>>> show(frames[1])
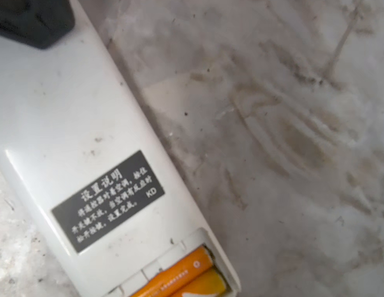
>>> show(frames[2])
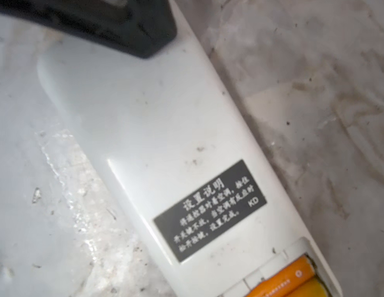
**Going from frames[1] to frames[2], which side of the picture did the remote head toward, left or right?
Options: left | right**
right

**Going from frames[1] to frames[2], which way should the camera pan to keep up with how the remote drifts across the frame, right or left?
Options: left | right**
right

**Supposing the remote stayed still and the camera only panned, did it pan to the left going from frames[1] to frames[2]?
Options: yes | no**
yes

